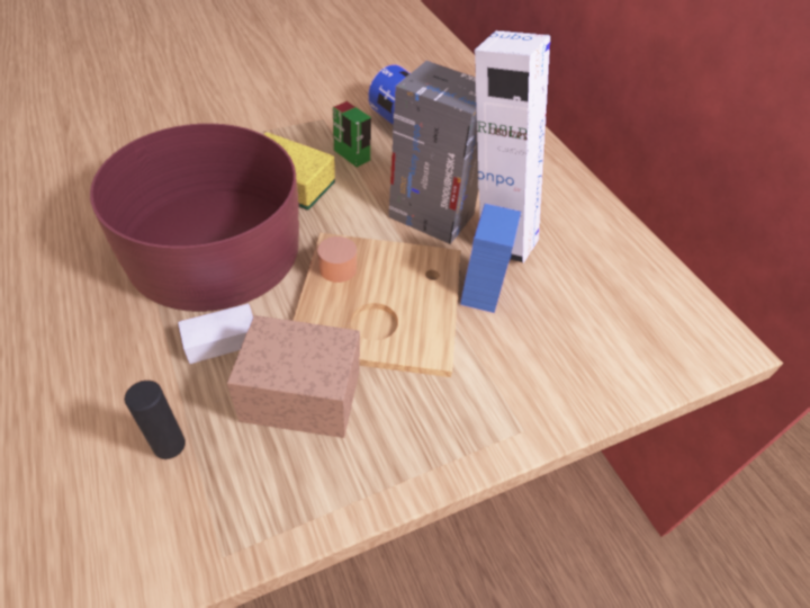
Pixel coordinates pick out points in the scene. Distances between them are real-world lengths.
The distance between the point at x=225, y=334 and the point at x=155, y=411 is 117mm.
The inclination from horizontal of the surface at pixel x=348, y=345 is 1°.
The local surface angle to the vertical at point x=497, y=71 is 0°.
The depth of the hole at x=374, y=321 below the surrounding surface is 9mm.
